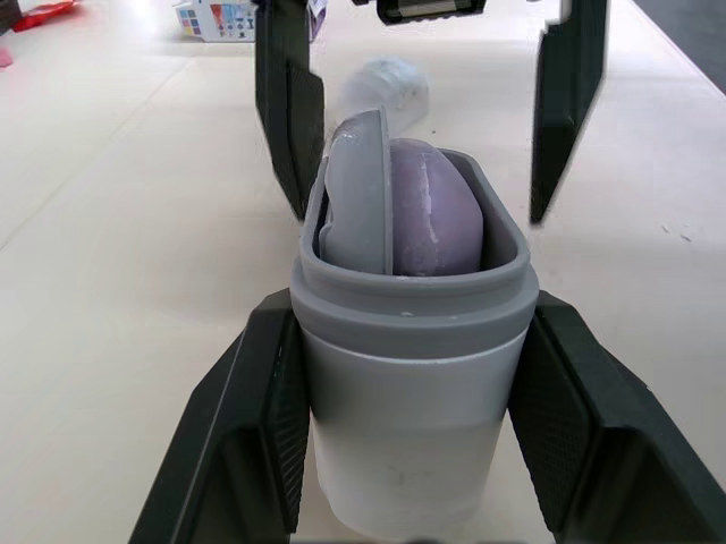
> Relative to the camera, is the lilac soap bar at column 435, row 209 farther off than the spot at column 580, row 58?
no
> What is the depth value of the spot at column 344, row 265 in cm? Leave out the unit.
7.4
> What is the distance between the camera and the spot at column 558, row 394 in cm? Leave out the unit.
6.6
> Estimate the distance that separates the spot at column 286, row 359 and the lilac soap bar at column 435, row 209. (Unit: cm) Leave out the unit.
3.4
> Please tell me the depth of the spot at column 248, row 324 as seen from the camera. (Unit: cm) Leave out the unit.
7.4
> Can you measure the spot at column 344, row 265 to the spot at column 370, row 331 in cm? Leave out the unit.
1.4
